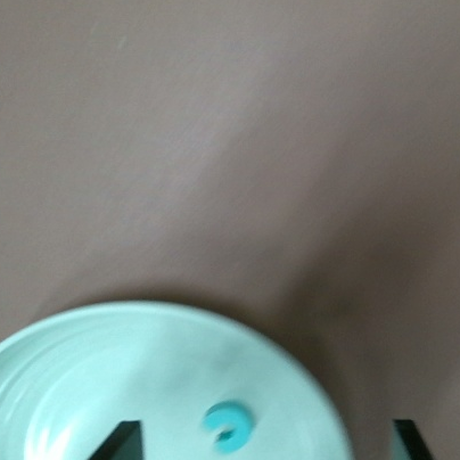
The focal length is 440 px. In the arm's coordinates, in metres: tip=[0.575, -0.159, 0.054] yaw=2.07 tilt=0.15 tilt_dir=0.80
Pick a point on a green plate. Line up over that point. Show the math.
Green plate: at (248, 452)
Spot straight below the gripper: (269, 376)
Offset right in the picture: about -0.013 m
Offset up in the picture: about -0.047 m
Picture right, in the arm's axes = (cos(yaw), sin(yaw)) = (cos(2.07), sin(2.07)) = (-0.479, 0.878)
Picture up, in the arm's axes = (-sin(yaw), cos(yaw)) = (-0.878, -0.479)
Move = offset right * picture right + offset up * picture up = -0.013 * (-0.479, 0.878) + (-0.047) * (-0.878, -0.479) = (0.047, 0.011) m
Goal = tip + move = (0.575, -0.159) + (0.047, 0.011) = (0.622, -0.148) m
Distance to move = sqrt(0.047^2 + 0.011^2) = 0.048 m
Lined up to begin with (within 0.02 m)? 0.048 >= 0.02, so no
